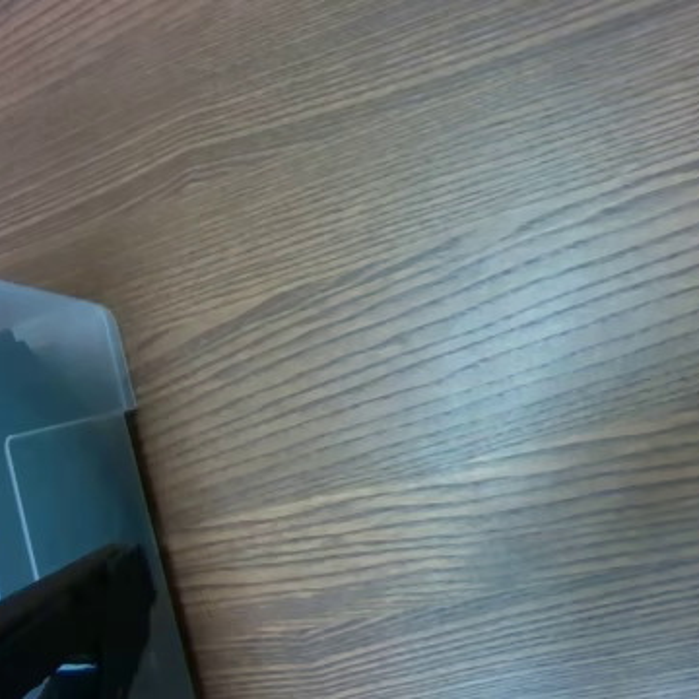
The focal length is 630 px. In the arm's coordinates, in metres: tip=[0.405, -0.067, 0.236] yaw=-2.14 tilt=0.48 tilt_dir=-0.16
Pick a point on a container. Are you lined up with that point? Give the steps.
Container: at (14, 356)
Spot straight below the gripper: (539, 415)
Error right in the image ≈ -0.250 m
Error up in the image ≈ 0.030 m
Image right, in the arm's axes = (cos(yaw), sin(yaw)) = (cos(-2.14), sin(-2.14)) = (-0.539, -0.842)
Image up, in the arm's axes = (-sin(yaw), cos(yaw)) = (0.842, -0.539)
Move = error right * image right + error up * image up = -0.250 * (-0.539, -0.842) + 0.030 * (0.842, -0.539) = (0.160, 0.194) m
Goal = tip + move = (0.405, -0.067) + (0.160, 0.194) = (0.565, 0.127) m
Distance to move = sqrt(0.160^2 + 0.194^2) = 0.251 m
Lined up (within 0.02 m)? 0.251 >= 0.02, so no
